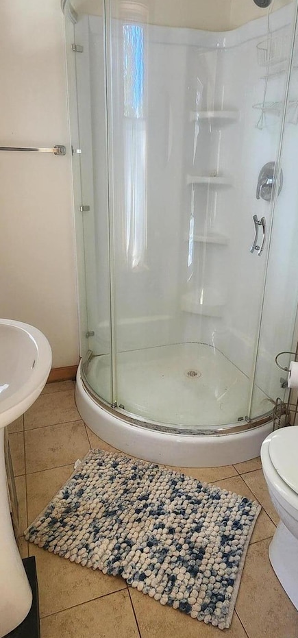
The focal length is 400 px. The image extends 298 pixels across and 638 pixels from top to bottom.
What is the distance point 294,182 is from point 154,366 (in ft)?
3.97

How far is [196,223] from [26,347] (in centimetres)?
149

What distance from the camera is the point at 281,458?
1237mm

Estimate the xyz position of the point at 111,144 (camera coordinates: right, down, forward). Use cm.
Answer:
(-17, -81, 182)

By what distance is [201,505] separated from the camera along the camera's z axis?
63.7 inches

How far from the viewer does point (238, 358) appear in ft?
7.40

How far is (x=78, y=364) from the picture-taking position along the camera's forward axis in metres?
2.50

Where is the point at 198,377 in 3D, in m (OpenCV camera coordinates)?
(0.27, 0.32, 2.24)

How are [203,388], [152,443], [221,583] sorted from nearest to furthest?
1. [221,583]
2. [152,443]
3. [203,388]

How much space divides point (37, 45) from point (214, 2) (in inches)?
33.0

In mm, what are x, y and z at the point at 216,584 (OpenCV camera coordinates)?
(219, 842, 1340)

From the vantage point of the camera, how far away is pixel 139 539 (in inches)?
58.5

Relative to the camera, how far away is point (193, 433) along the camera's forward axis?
1800mm

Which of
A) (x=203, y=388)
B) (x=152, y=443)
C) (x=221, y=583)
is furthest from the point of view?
(x=203, y=388)

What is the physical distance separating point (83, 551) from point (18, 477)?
487mm

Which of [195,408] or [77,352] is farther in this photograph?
[77,352]

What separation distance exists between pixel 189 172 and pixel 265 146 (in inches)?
19.6

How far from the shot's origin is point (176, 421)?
6.15 ft

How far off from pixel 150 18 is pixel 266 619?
2.32 meters

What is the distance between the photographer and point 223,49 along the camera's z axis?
1937 millimetres

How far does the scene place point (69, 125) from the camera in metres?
1.98

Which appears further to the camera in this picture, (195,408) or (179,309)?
(179,309)

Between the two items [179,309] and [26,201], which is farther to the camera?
[179,309]
